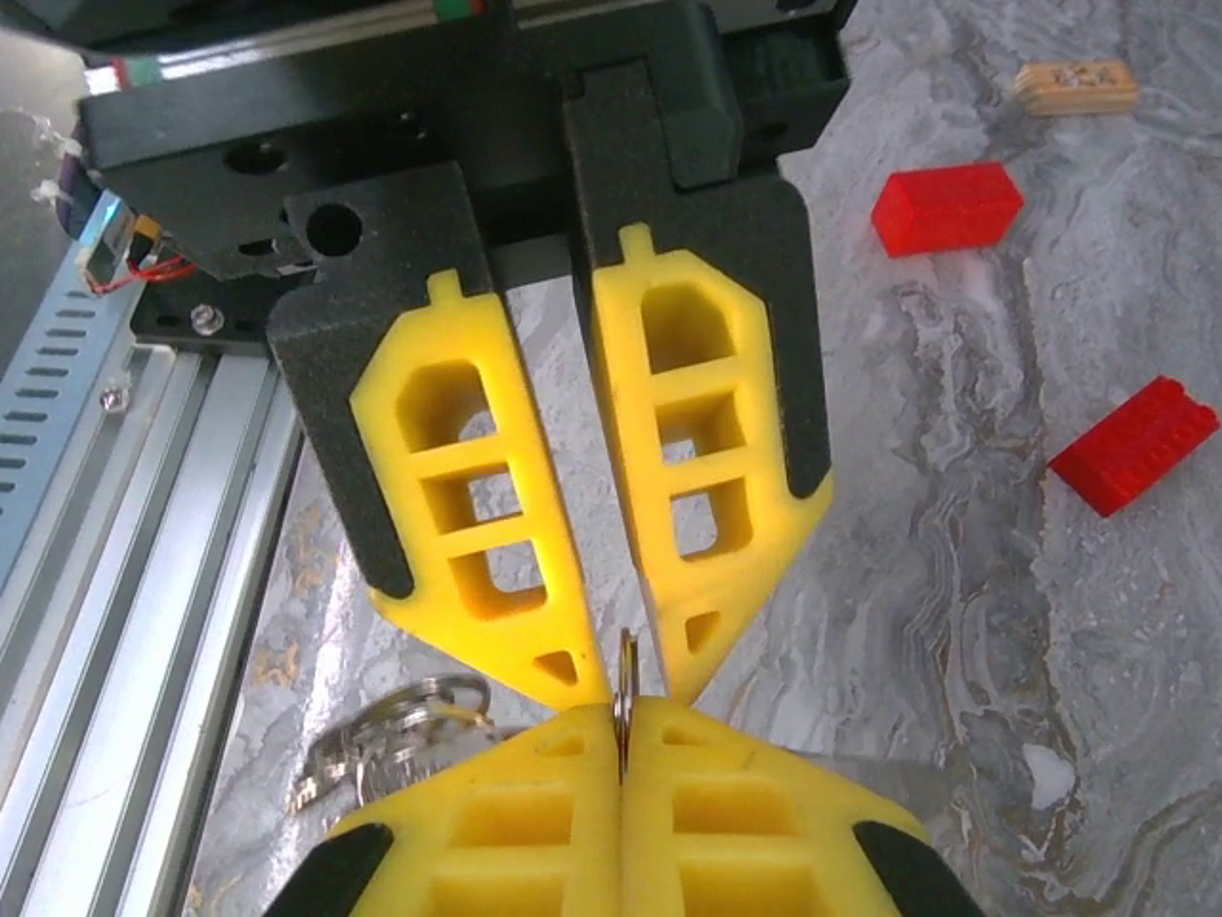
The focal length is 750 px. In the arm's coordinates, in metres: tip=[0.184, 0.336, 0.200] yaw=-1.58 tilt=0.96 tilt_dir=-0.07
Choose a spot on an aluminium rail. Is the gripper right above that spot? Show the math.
Aluminium rail: at (172, 497)
Spot straight below the gripper: (578, 832)
Offset right in the picture: about -0.165 m
Offset up in the picture: about 0.122 m
Picture right, in the arm's axes = (cos(yaw), sin(yaw)) = (cos(-1.58), sin(-1.58)) = (-0.009, -1.000)
Picture up, in the arm's axes = (-sin(yaw), cos(yaw)) = (1.000, -0.009)
Move = offset right * picture right + offset up * picture up = -0.165 * (-0.009, -1.000) + 0.122 * (1.000, -0.009) = (0.123, 0.164) m
New position = tip + move = (0.184, 0.336) + (0.123, 0.164) = (0.307, 0.500) m
Length of the move = sqrt(0.123^2 + 0.164^2) = 0.205 m
Lined up (within 0.02 m)? 0.205 >= 0.02, so no
